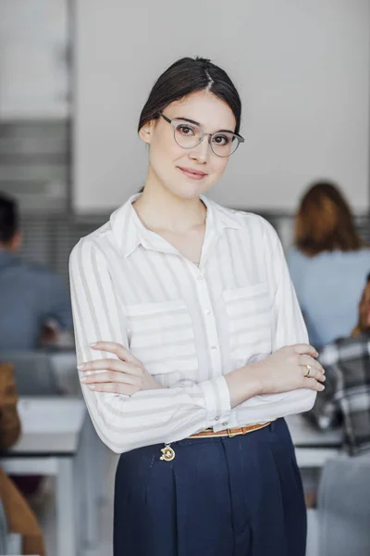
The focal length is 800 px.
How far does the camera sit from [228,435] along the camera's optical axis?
4.52 feet

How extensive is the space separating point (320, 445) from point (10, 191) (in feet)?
11.7

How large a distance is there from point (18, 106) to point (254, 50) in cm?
304

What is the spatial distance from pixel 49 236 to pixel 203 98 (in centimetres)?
427

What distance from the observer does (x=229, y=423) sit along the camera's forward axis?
1.37 meters

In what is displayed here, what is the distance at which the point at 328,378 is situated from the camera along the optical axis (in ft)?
8.23

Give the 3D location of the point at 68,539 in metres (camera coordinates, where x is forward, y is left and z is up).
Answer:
(2.77, 0.40, -0.90)

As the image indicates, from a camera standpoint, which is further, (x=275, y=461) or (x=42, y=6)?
(x=42, y=6)

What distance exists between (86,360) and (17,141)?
4425 mm

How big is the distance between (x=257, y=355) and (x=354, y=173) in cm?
370

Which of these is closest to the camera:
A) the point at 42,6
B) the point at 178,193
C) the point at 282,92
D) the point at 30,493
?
the point at 178,193

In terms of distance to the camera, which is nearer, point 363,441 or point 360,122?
point 363,441

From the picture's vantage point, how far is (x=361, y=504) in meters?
2.11

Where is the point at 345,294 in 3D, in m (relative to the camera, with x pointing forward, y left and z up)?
(2.84, -0.57, -0.06)

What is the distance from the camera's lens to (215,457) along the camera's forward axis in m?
1.37

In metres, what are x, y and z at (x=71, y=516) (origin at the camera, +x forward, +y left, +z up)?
(2.79, 0.39, -0.83)

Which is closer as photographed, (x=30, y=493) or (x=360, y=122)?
(x=30, y=493)

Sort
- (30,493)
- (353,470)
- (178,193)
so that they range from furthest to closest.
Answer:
(30,493)
(353,470)
(178,193)

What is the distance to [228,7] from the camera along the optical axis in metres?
2.47

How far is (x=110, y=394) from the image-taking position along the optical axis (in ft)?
4.25

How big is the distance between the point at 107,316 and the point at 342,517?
112 cm

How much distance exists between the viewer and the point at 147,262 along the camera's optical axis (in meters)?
1.41

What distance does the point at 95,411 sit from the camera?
1.30 meters
